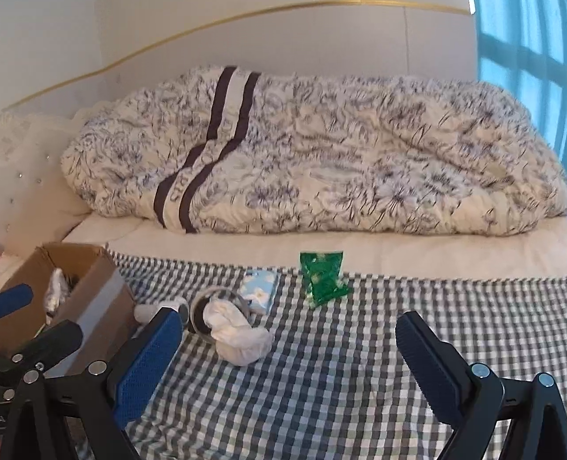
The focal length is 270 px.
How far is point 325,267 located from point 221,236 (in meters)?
0.269

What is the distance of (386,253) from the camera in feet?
1.499

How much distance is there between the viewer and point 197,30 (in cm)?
103.1

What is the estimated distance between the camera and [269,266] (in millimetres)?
484

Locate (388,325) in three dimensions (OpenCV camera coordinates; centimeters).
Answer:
(14.4, 13.1, 33.8)

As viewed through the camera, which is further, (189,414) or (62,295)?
(62,295)

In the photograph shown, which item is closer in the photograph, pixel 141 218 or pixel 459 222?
pixel 459 222

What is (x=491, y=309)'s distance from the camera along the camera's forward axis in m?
0.306

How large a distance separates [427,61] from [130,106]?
1.193 metres

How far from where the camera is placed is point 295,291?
0.421m

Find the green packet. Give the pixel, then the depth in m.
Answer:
(323, 276), 0.397 m

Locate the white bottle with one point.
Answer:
(149, 311)

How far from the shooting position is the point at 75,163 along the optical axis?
2.383ft

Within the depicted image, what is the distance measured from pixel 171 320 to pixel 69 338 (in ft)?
0.262

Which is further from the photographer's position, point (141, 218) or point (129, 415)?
point (141, 218)

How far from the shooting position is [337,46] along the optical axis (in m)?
0.950

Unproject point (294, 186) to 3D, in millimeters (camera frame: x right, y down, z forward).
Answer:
(22, -88, 551)

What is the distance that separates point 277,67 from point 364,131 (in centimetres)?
64.2

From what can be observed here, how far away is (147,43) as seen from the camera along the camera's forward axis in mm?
1114

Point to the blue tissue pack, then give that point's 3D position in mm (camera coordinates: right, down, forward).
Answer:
(262, 287), at (-33, 88, 413)
